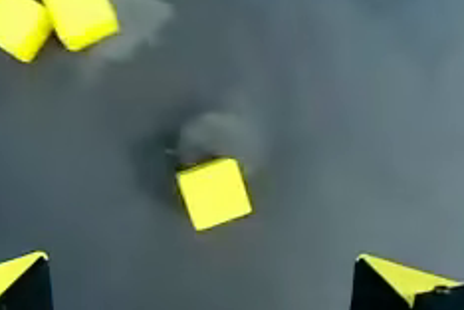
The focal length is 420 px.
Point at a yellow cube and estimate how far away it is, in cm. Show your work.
Position in the image: (213, 189)
Edge pixels: (204, 163), (223, 221)
Size in pixels = sqrt((223 - 204)**2 + (221 - 163)**2) = 61 px
Actual size ~ 3.2 cm
Depth = focal length * actual size / size in pixels = 420 * 3.2 / 61 = 22.0 cm
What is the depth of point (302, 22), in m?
0.257
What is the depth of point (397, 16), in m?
0.267
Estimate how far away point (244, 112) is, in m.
0.248
